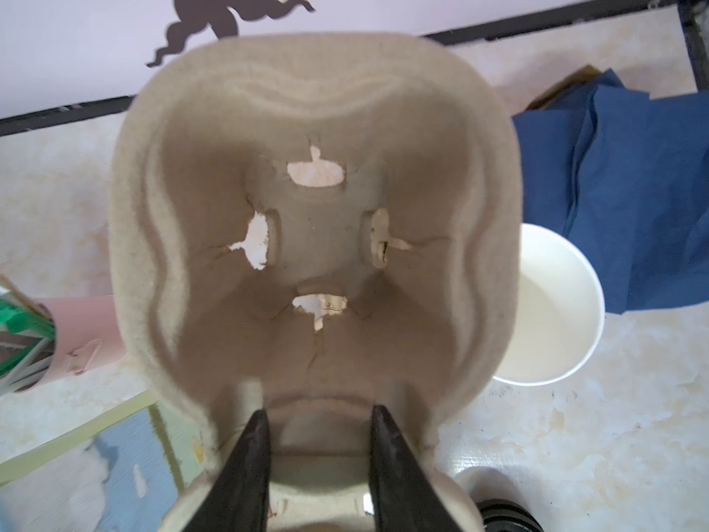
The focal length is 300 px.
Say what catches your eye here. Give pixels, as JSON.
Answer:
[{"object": "pulp carrier", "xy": [311, 221]}]

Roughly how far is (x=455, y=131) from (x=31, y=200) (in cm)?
64.1

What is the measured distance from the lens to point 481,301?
8.7 centimetres

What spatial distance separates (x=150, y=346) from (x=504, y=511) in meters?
0.40

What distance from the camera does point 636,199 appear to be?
32.6 cm

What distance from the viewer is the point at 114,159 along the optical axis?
0.07 m

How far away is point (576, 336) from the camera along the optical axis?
191 millimetres

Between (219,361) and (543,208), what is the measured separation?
336mm

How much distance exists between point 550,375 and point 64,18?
595 mm

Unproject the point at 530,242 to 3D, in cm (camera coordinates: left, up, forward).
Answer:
(-10.5, 1.4, 19.5)

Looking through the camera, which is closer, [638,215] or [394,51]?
[394,51]

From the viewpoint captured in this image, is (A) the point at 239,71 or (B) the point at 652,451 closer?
(A) the point at 239,71

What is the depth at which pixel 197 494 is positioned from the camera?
0.08 m

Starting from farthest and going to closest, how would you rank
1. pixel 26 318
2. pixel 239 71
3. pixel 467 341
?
pixel 26 318
pixel 467 341
pixel 239 71

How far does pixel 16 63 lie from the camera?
353 millimetres

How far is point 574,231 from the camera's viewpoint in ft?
1.05

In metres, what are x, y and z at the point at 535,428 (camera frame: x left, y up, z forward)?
(-0.201, -0.172, 0.374)

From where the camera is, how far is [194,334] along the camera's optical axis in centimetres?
8.8
